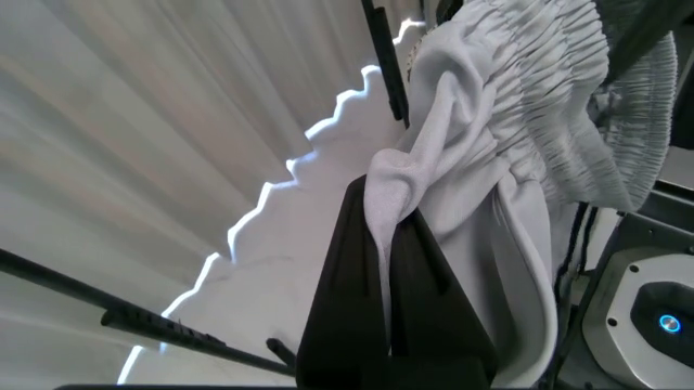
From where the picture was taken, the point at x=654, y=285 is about 0.513 m away.
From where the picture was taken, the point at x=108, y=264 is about 1.133 m away.
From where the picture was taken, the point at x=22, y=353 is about 1.011 m away.
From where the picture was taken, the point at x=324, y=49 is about 1.526 m away.
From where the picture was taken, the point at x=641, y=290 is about 0.515 m away.
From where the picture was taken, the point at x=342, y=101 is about 1.732 m away.
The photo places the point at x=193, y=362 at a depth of 1.241 m.
